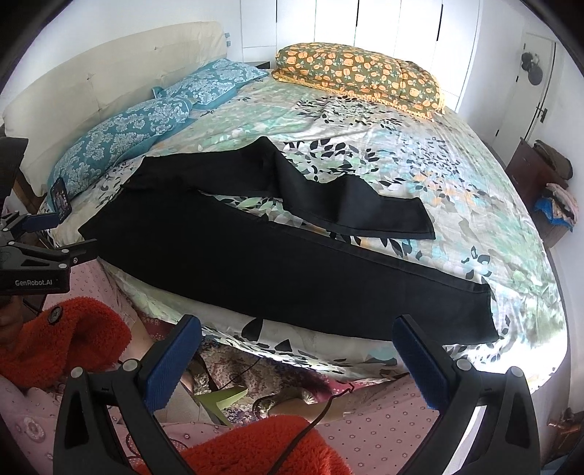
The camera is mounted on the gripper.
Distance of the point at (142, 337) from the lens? 0.40 metres
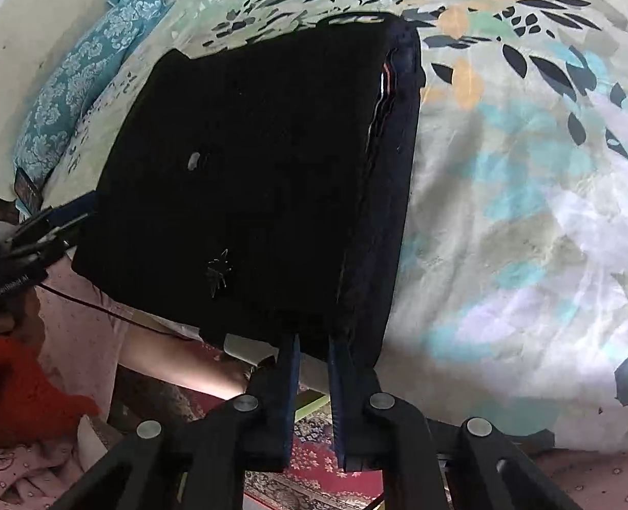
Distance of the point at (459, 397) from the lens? 0.12 metres
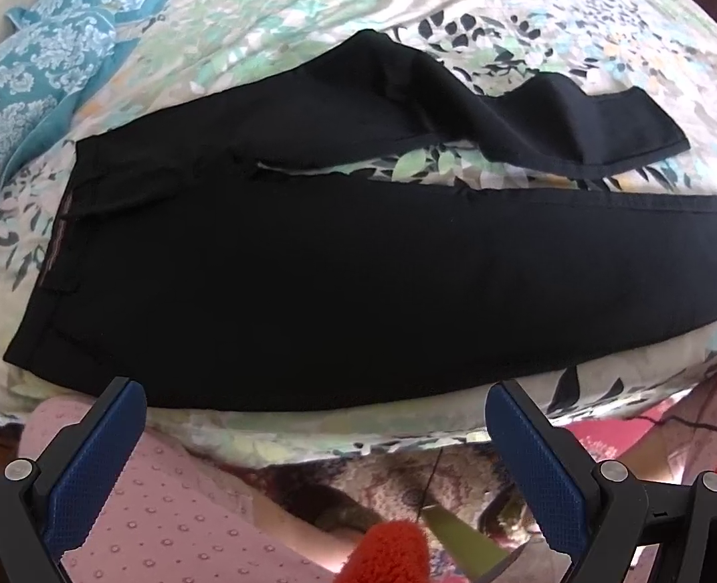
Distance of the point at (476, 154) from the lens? 0.42 metres
